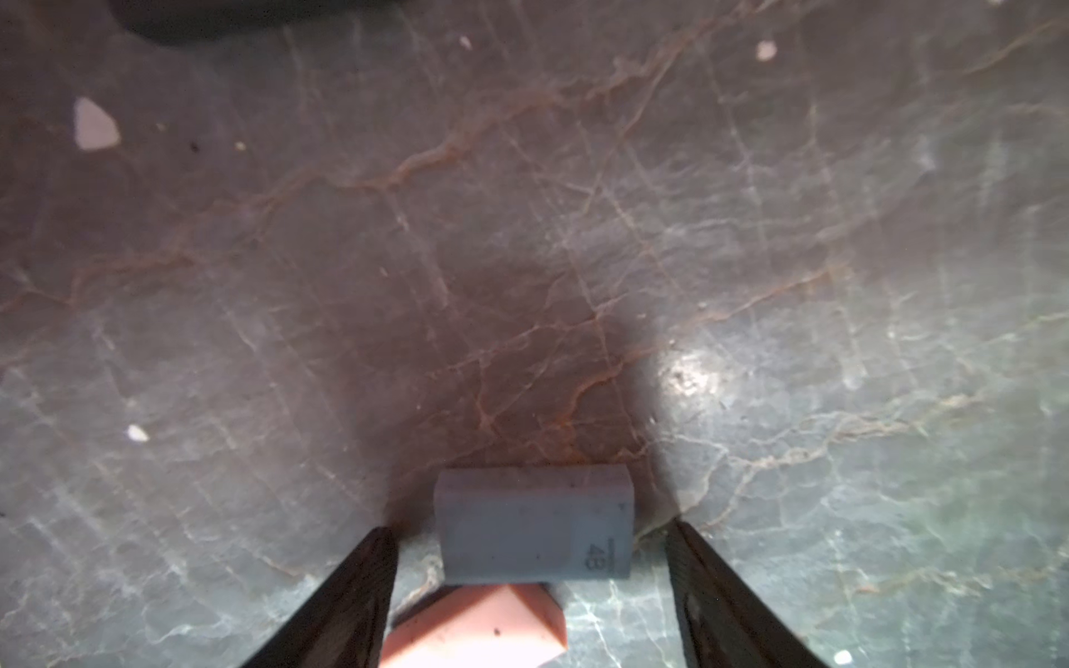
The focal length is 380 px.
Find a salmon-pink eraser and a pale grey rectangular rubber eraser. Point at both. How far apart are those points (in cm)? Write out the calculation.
Salmon-pink eraser: at (495, 624), depth ≈ 9.3 cm
Pale grey rectangular rubber eraser: at (529, 525), depth ≈ 8.4 cm
Offset across the image ≈ 2.9 cm
Depth offset = 9.3 − 8.4 = 0.9 cm
Distance = √(offset across the image² + depth offset²) = √(2.9² + 0.9²) = 3.0 cm
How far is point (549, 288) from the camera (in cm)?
7.9
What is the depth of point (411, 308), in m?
0.081
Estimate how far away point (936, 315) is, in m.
0.080
